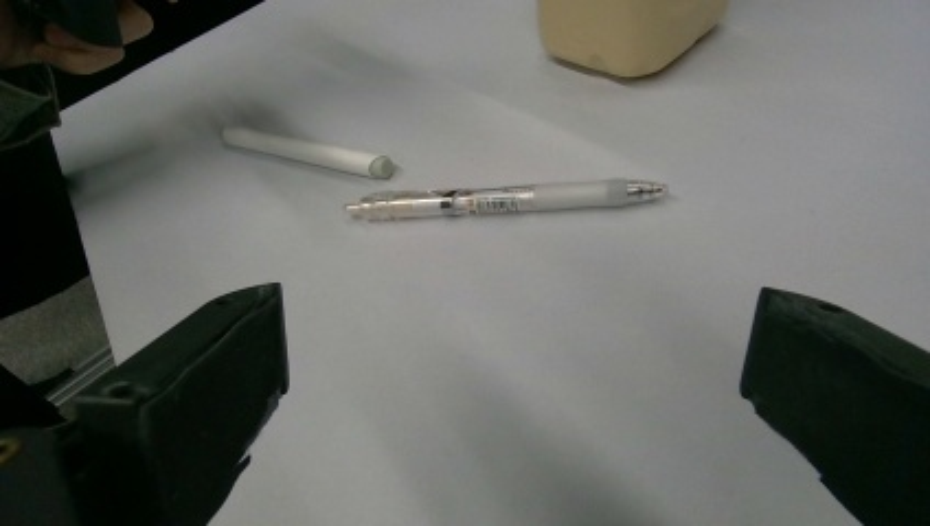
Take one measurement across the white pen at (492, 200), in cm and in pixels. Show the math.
Real span ≈ 14.6 cm
Edge pixels: (345, 208), (665, 191)
Span in pixels = √((665 − 345)² + (208 − 191)²) = 320 px
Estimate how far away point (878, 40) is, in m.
0.214
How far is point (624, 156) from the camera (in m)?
0.215
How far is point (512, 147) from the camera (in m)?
0.240
